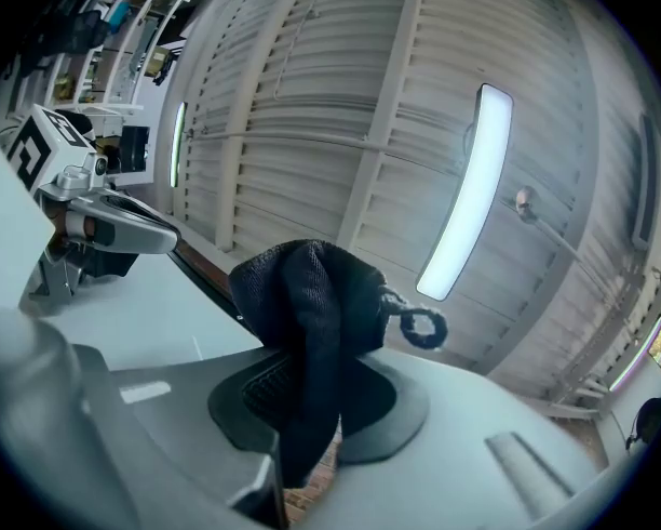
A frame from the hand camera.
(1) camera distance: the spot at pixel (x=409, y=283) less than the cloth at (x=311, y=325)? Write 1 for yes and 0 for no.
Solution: 0
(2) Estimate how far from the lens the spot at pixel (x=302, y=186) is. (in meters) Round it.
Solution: Roughly 1.23 meters.
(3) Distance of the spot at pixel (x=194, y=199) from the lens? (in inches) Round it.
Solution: Roughly 75 inches.
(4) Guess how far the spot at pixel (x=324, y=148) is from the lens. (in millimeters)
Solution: Roughly 1071 millimeters.
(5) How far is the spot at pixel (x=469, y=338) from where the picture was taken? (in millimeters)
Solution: Roughly 1080 millimeters.
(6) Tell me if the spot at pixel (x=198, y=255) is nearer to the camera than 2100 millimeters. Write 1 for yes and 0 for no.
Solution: 1
